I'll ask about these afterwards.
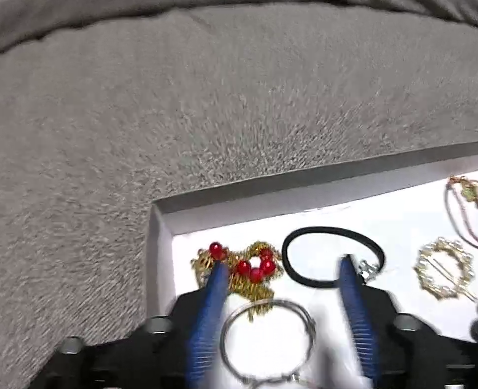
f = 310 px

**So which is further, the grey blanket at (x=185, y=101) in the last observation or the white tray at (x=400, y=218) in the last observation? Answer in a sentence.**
From the camera's viewpoint, the farther of the grey blanket at (x=185, y=101) in the last observation and the white tray at (x=400, y=218) in the last observation is the grey blanket.

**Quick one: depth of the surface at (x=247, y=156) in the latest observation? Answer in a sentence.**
Relative to the camera, the surface at (x=247, y=156) in the latest observation sits at a depth of 8.9 in.

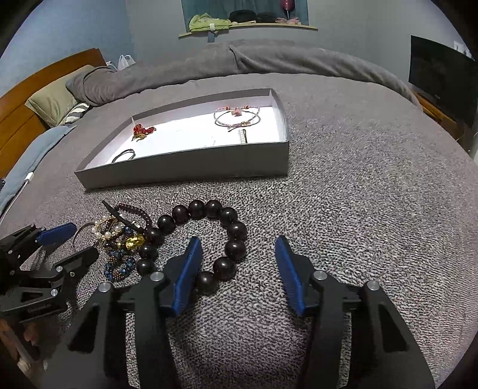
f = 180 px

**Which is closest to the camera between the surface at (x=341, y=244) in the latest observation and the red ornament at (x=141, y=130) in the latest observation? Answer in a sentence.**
Looking at the surface at (x=341, y=244) in the latest observation and the red ornament at (x=141, y=130) in the latest observation, what sits nearer the lens is the surface at (x=341, y=244) in the latest observation.

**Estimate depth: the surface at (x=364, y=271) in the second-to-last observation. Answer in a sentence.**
The distance between the lens and the surface at (x=364, y=271) in the second-to-last observation is 6.5 in.

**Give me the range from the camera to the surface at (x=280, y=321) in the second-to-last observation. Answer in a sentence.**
In camera coordinates, the surface at (x=280, y=321) in the second-to-last observation has a depth of 6.0 in.

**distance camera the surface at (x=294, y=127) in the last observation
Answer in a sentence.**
The image puts the surface at (x=294, y=127) in the last observation at a depth of 9.3 in.

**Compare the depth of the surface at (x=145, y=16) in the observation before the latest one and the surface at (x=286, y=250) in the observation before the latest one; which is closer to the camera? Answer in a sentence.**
Weighing the surface at (x=145, y=16) in the observation before the latest one against the surface at (x=286, y=250) in the observation before the latest one for camera distance, the nearer is the surface at (x=286, y=250) in the observation before the latest one.

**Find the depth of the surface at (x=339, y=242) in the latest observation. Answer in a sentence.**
The distance from the camera to the surface at (x=339, y=242) in the latest observation is 4.4 in.

